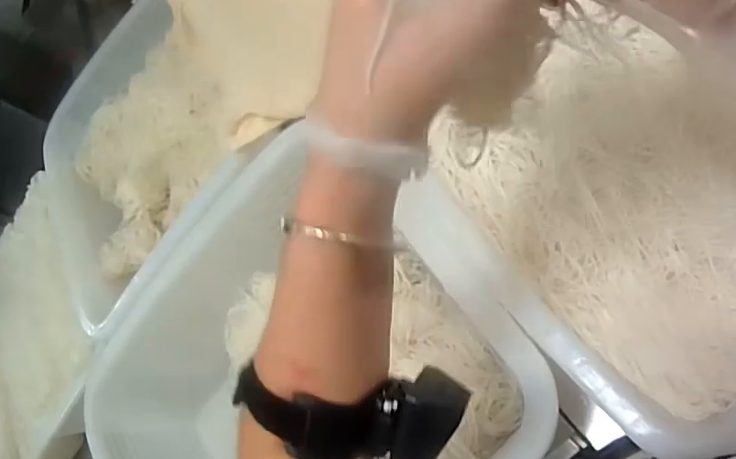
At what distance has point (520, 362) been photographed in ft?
1.375

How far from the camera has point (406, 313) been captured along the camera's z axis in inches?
23.85

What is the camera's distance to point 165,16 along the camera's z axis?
2.953 ft

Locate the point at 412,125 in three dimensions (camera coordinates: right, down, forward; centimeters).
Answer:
(1.6, -4.0, 21.3)

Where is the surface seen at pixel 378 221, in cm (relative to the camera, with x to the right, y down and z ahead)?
(0.4, -0.3, 23.9)

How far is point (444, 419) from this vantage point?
0.262m

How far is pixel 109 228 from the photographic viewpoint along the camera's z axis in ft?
2.798

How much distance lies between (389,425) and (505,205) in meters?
0.266

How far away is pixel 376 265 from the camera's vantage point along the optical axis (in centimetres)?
25.2

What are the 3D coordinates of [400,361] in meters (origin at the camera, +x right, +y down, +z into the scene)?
(0.032, 0.137, 0.583)

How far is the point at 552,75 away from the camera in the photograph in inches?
17.95

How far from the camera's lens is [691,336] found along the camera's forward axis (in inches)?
14.74

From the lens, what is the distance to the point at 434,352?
57.3 cm
